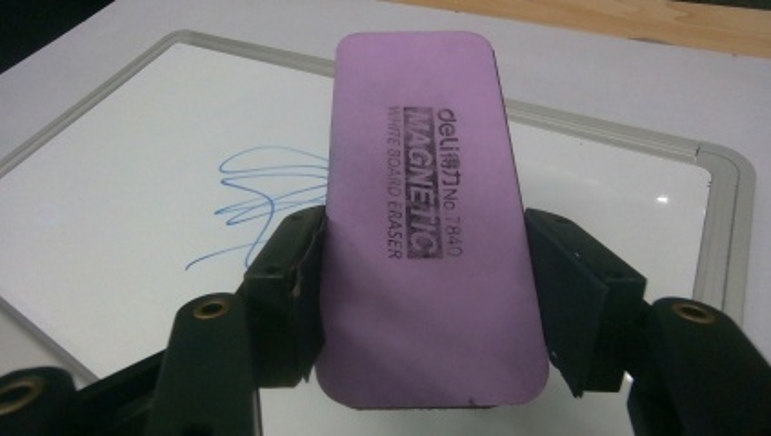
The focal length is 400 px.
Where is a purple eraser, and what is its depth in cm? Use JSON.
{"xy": [435, 346], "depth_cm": 8.4}
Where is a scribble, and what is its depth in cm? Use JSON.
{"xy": [277, 173], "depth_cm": 24.7}
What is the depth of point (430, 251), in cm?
9.1
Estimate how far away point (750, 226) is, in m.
0.184
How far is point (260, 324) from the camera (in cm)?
7.1
